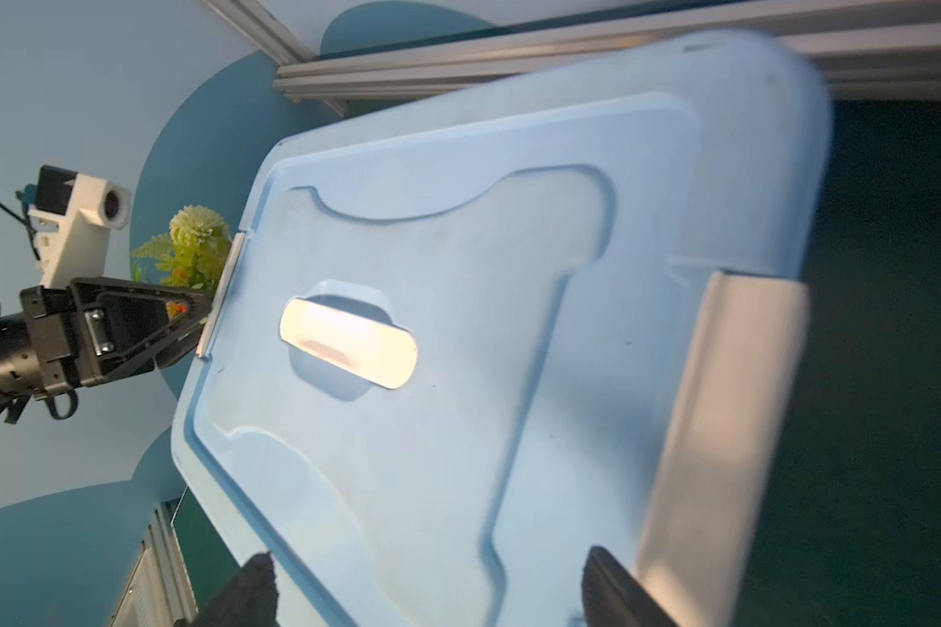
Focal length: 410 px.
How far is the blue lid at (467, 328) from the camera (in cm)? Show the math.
Actual span ≈ 22.7 cm
Edges: (312, 603), (625, 52)
Apparent span = √((625 − 312)² + (603 − 52)²) = 634 px
Depth = focal length × actual span ÷ apparent span = 410 × 22.7 ÷ 634 = 14.7 cm
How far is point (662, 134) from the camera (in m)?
0.123
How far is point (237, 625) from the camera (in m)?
0.077
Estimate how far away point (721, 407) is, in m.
0.099
